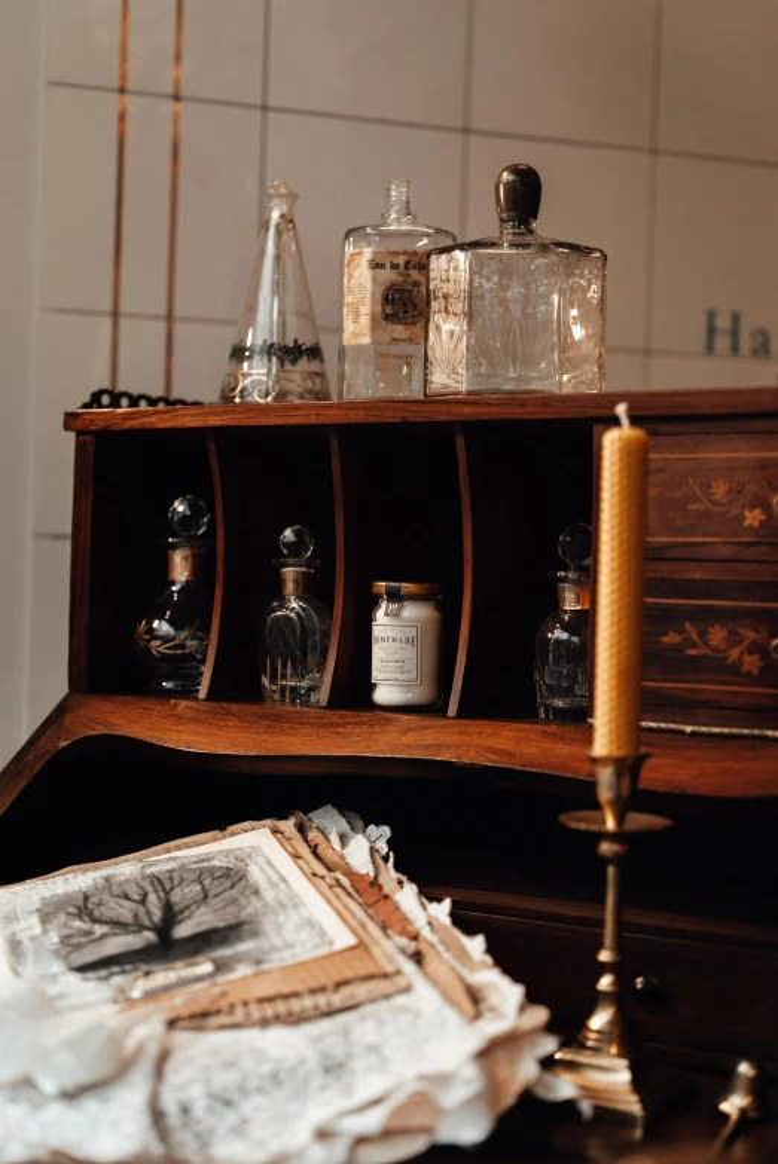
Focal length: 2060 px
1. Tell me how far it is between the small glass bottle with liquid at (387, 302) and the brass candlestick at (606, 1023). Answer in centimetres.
52.0 cm
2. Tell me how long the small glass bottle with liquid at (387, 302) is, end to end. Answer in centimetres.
15.2 cm
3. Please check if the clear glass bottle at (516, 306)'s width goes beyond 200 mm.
no
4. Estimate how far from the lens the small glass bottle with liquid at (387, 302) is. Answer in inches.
55.3 in
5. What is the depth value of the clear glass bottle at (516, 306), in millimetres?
1350 mm
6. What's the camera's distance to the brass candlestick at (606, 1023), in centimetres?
115.0 cm
